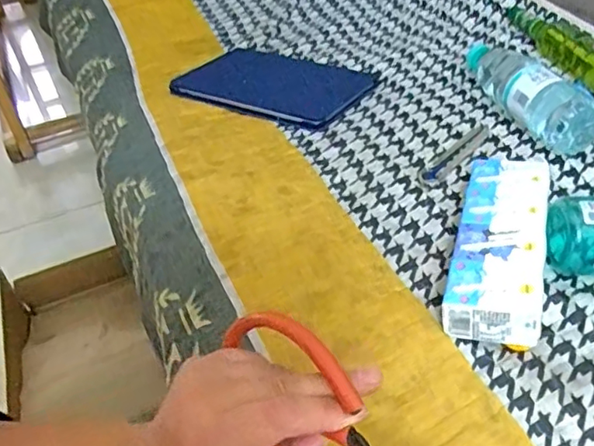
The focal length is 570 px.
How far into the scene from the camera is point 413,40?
90.1cm

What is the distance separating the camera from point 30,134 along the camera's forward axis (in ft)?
4.87

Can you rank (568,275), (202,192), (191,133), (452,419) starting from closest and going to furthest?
(452,419) → (568,275) → (202,192) → (191,133)

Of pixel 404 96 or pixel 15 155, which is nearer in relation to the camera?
pixel 404 96

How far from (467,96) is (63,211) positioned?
94.5 centimetres

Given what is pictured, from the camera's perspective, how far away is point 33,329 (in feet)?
2.77

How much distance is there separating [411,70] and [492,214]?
362mm

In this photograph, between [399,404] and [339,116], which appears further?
[339,116]

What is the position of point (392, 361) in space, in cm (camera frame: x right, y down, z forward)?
(7.5, 10.9, 44.2)

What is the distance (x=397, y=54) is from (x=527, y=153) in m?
0.31

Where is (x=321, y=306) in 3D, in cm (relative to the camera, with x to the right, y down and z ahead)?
(2.0, 7.0, 47.9)

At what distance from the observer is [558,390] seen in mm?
427

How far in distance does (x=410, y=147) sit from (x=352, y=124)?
82mm

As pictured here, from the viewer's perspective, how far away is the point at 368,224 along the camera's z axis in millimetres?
561

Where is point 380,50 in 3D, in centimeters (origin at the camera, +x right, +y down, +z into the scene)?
(13.0, -26.5, 88.9)

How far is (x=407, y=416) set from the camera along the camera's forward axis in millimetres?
410

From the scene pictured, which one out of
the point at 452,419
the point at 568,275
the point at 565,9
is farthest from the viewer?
the point at 565,9

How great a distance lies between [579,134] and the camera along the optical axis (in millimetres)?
618

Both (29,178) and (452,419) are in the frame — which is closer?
(452,419)

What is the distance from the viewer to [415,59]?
840mm

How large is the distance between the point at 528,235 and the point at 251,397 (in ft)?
1.02

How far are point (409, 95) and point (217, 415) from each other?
0.58 metres

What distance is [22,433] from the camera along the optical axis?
0.31 meters
